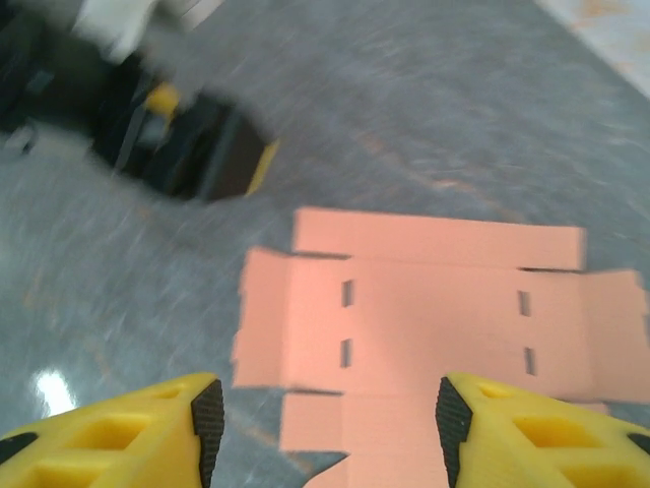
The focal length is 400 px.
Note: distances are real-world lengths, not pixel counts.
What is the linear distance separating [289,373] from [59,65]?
0.227 metres

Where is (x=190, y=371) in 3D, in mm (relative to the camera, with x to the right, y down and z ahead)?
(-99, 93, 282)

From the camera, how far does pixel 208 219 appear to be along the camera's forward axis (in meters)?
0.328

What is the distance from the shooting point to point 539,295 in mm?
332

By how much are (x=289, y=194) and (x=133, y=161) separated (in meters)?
0.155

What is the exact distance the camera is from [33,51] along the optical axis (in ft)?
0.566

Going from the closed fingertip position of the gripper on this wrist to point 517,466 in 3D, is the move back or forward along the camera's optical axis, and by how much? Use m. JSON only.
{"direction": "back", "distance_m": 0.036}

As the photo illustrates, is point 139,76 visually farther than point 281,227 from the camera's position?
No

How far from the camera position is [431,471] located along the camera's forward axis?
0.895ft

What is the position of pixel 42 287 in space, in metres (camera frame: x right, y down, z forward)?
(-0.214, 0.035, 0.293)

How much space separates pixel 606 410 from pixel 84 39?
41.8 centimetres

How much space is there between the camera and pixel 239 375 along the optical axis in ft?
0.887

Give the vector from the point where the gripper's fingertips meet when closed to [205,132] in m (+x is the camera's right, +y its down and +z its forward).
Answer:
(-0.066, -0.092, 0.116)

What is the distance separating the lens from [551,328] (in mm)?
323

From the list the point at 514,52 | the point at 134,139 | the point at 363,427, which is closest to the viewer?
the point at 134,139

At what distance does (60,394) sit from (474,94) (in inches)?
17.56

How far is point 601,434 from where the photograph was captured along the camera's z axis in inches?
2.47

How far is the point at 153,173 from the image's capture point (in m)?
0.212

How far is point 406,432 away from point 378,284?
0.109 meters

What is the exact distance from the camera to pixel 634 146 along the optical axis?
406 millimetres

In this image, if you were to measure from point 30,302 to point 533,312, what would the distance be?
0.390 meters

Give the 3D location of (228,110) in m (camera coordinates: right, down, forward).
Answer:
(-0.054, -0.070, 0.212)

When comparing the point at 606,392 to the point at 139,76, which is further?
the point at 606,392

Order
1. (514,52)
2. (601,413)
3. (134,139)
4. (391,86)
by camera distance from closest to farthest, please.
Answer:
(134,139), (601,413), (391,86), (514,52)

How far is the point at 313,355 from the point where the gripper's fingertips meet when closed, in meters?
0.206

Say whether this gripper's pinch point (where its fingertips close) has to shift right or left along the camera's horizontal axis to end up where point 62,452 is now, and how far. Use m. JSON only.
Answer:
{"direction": "left", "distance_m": 0.040}

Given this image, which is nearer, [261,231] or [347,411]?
[347,411]
